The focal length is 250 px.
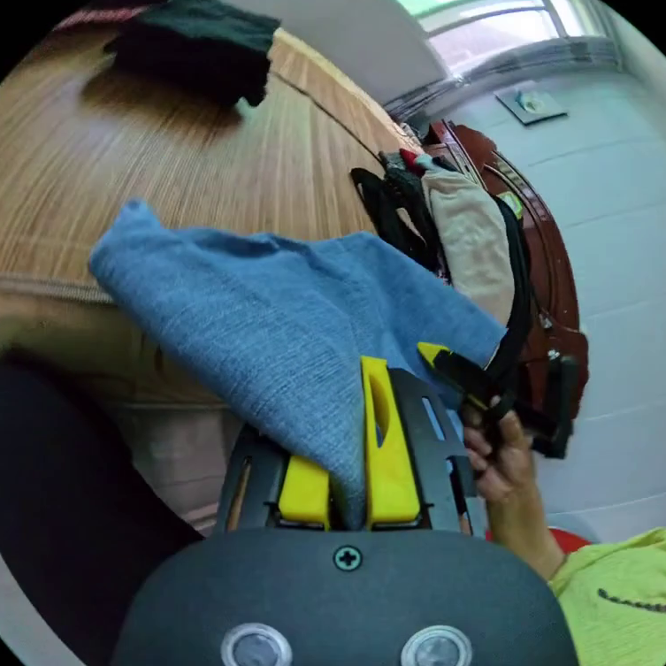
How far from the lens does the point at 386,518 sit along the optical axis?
0.05 metres

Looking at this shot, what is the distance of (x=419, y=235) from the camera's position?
841mm

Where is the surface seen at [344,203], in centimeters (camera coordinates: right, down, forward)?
(2.5, -32.0, 57.9)

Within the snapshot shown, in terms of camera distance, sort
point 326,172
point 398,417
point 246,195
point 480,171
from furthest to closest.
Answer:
point 480,171
point 326,172
point 246,195
point 398,417

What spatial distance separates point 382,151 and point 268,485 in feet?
4.23

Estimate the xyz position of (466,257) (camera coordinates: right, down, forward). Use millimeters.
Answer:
(437, -260, 745)

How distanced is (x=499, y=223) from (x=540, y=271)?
1041mm

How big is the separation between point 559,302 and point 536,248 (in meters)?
0.44

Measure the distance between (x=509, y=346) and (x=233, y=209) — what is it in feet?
3.23

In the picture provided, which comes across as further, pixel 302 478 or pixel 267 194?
pixel 267 194

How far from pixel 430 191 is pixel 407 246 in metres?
0.33

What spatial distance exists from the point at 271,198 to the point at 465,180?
82.5cm

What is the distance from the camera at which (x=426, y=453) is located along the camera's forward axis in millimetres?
71

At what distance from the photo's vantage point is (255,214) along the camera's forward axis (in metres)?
0.34

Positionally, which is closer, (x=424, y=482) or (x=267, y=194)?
(x=424, y=482)

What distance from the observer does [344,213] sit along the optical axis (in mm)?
561

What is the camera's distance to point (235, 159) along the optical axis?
35.1 centimetres

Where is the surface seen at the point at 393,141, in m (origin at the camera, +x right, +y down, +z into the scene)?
(0.364, -1.251, 1.343)

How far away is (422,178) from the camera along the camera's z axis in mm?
858

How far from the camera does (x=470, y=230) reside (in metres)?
0.76

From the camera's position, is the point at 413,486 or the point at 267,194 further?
the point at 267,194

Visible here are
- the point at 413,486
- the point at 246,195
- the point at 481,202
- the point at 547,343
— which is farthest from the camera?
the point at 547,343

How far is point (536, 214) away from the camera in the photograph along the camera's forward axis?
1429 millimetres
